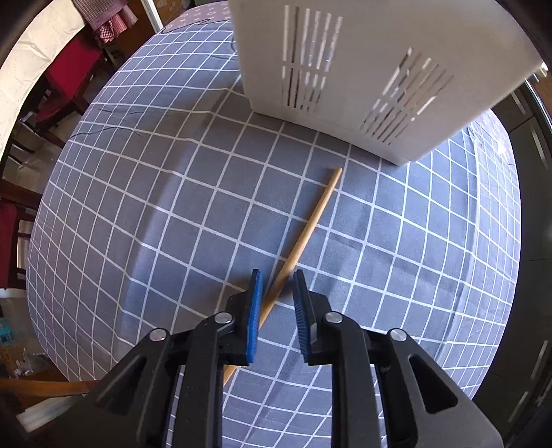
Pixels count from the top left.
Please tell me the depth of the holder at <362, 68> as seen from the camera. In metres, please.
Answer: 0.073 metres
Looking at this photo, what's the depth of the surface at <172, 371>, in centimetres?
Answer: 5.9 centimetres
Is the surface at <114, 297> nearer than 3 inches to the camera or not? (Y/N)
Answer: N
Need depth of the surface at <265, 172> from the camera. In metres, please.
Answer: 0.140 metres
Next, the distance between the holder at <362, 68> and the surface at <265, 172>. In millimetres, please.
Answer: 91 millimetres
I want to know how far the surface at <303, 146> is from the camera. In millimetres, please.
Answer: 144 millimetres
